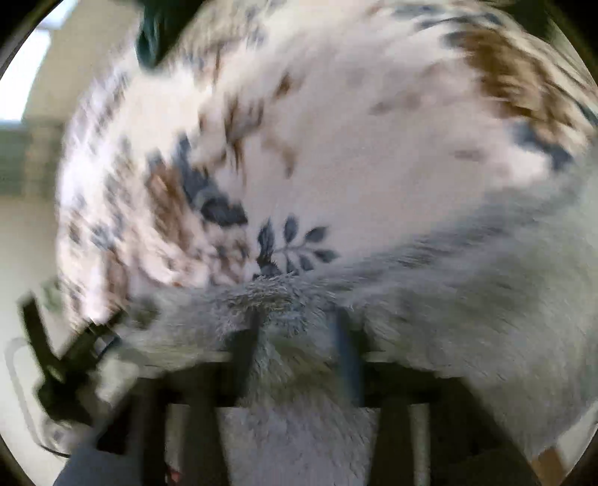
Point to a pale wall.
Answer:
[22, 224]

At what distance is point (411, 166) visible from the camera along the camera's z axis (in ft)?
0.439

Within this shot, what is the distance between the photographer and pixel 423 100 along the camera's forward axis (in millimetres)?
124

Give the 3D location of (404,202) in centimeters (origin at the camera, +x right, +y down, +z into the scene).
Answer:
(7.0, -3.5, 13.9)

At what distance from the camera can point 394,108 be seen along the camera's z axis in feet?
0.433

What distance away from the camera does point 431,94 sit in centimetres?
12.0

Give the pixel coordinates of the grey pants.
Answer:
[467, 299]

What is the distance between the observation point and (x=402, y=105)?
13.0 cm

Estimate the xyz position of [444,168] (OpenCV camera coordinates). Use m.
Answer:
(0.099, -0.058, 0.126)

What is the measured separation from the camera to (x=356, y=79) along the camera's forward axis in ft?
0.451

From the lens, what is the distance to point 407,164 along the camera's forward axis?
0.441 feet

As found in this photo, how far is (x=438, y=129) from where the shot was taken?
0.404 ft
